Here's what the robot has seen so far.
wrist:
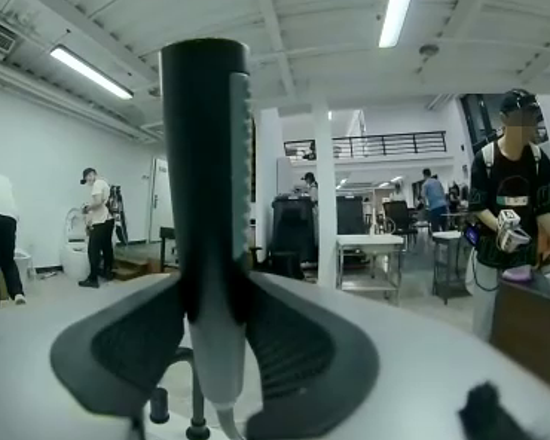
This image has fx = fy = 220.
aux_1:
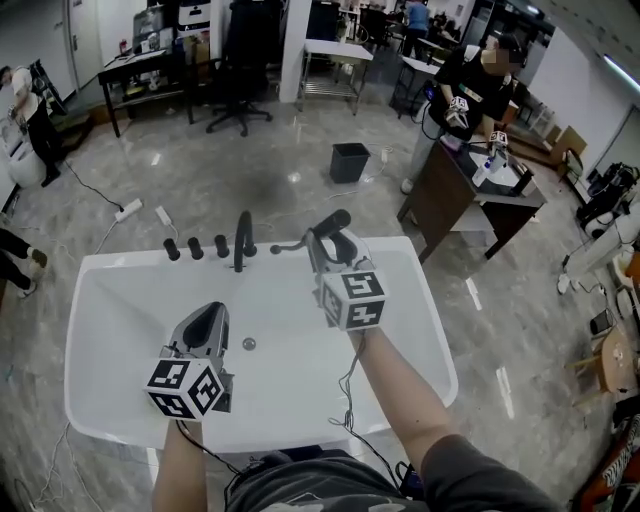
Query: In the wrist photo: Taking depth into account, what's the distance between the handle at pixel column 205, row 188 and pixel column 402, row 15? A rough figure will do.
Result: 229 centimeters
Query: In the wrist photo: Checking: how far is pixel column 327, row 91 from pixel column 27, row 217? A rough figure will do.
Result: 473 centimeters
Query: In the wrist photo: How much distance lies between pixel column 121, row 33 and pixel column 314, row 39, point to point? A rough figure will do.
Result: 216 centimeters
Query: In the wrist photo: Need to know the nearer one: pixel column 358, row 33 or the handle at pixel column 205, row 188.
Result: the handle at pixel column 205, row 188
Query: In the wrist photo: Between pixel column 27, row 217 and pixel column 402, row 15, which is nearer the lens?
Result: pixel column 402, row 15
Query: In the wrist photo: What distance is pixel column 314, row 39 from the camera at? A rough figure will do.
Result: 201 centimeters
